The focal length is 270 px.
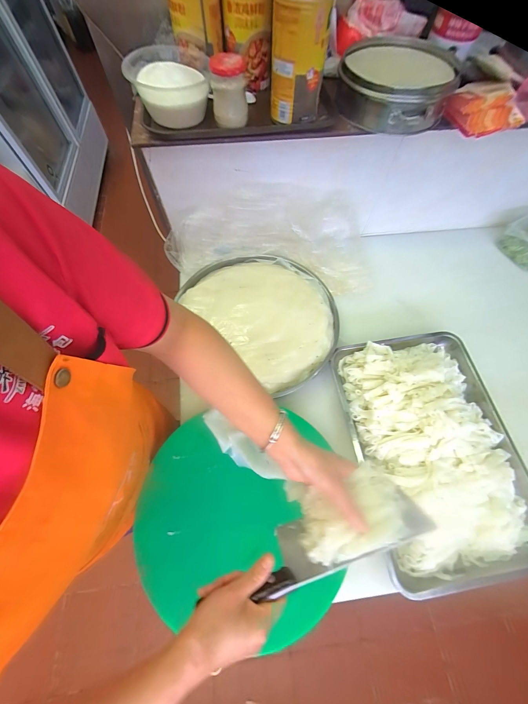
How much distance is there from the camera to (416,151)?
596mm

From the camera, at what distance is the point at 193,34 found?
0.488 metres

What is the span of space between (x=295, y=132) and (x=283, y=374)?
1.654 ft

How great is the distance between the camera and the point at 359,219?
2.571ft

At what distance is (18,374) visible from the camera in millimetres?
178

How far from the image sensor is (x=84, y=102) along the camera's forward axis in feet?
5.420

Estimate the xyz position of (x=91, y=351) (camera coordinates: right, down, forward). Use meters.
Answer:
(-0.150, -0.001, 0.231)

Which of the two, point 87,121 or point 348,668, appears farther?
point 87,121

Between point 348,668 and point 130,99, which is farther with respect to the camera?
point 348,668

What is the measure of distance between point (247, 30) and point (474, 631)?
1902mm

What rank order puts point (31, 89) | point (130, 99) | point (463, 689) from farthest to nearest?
point (31, 89) → point (463, 689) → point (130, 99)

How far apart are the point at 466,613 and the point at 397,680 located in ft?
1.147

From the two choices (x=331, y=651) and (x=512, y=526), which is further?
(x=331, y=651)

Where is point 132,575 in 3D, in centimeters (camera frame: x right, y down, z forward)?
(-54.7, 92.7, 110.9)

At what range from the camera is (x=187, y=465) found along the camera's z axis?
54.6 centimetres

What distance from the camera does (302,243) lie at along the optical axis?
72.7 centimetres

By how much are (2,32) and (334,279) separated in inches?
74.54

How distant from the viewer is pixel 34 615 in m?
0.203

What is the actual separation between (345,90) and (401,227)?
43.9cm

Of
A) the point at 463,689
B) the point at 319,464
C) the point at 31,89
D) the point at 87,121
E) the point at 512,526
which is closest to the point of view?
the point at 319,464

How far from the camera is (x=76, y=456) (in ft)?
0.682

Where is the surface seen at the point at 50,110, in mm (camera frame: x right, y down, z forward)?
(-1183, -1339, 1479)

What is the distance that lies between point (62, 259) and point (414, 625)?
1571mm
